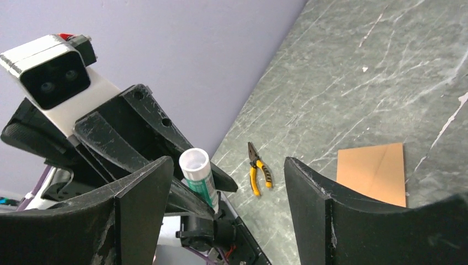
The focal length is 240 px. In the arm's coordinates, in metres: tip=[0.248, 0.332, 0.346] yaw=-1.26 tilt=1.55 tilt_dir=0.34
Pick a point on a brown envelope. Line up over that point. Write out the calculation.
Brown envelope: at (371, 165)
Going straight down, the gripper lands at: (413, 246)
Gap right in the picture ≈ -0.012 m
Gap up in the picture ≈ 0.126 m
Picture right, in the arm's axes = (cos(yaw), sin(yaw)) = (cos(-1.26), sin(-1.26)) = (0.306, -0.952)
Picture up, in the arm's axes = (-sin(yaw), cos(yaw)) = (0.952, 0.306)
Move = gap right × picture right + gap up × picture up = -0.012 × (0.306, -0.952) + 0.126 × (0.952, 0.306) = (0.116, 0.050) m
Target = tip + move = (0.248, 0.332) + (0.116, 0.050) = (0.364, 0.382) m
Length of the move = √(0.116² + 0.050²) = 0.126 m
Lined up to begin with (within 0.02 m)? 0.126 ≥ 0.02, so no
